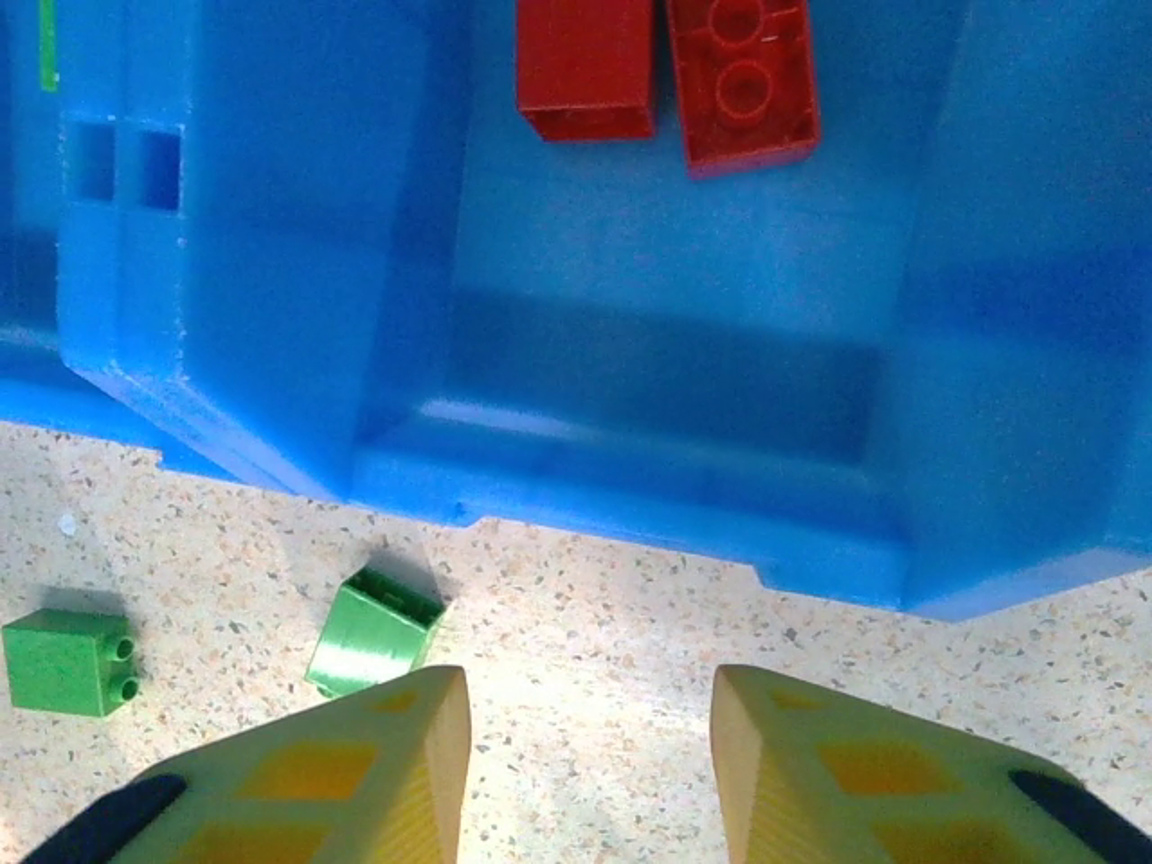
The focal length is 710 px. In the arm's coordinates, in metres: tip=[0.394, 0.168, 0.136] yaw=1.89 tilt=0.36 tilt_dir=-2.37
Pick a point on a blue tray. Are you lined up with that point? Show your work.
Blue tray: pixel (612, 486)
Going straight down, the gripper lands at: (636, 550)
Gap right in the picture ≈ -0.005 m
Gap up in the picture ≈ 0.013 m
Picture right, in the arm's axes = (cos(yaw), sin(yaw)) = (cos(1.89), sin(1.89)) = (-0.314, 0.949)
Picture up, in the arm's axes = (-sin(yaw), cos(yaw)) = (-0.949, -0.314)
Move = gap right × picture right + gap up × picture up = -0.005 × (-0.314, 0.949) + 0.013 × (-0.949, -0.314) = (-0.011, -0.009) m
Target = tip + move = (0.394, 0.168) + (-0.011, -0.009) = (0.383, 0.159) m
Length of the move = √((-0.011)² + (-0.009)²) = 0.014 m
Lined up (within 0.02 m)? 0.014 < 0.02, so yes
